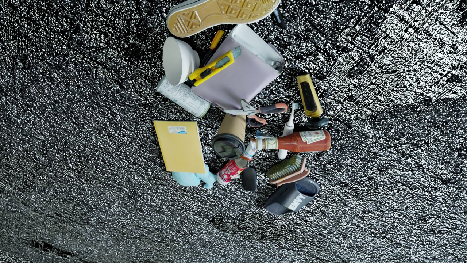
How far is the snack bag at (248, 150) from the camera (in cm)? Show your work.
Edge pixels: (255, 139), (243, 159)
Physical size across the line of sight ≈ 7.4 cm
Apparent size = √((255 - 243)² + (159 - 139)²) = 23 px
Focal length ≈ 330 px
Depth = focal length · physical size / apparent size = 330 · 7.4 / 23 = 106.2 cm
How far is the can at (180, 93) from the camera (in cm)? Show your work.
Edge pixels: (160, 80), (207, 111)
Physical size across the line of sight ≈ 15.5 cm
Apparent size = √((207 - 160)² + (111 - 80)²) = 56 px
Depth = focal length · physical size / apparent size = 330 · 15.5 / 56 = 91.3 cm
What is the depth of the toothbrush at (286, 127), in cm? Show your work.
Edge pixels: (295, 102), (280, 159)
Physical size across the line of sight ≈ 17.0 cm
Apparent size = √((295 - 280)² + (159 - 102)²) = 59 px
Depth = focal length · physical size / apparent size = 330 · 17.0 / 59 = 95.1 cm
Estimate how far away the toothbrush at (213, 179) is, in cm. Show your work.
Edge pixels: (202, 181), (239, 175)
Physical size across the line of sight ≈ 13.6 cm
Apparent size = √((239 - 202)² + (181 - 175)²) = 37 px
Depth = focal length · physical size / apparent size = 330 · 13.6 / 37 = 121.3 cm
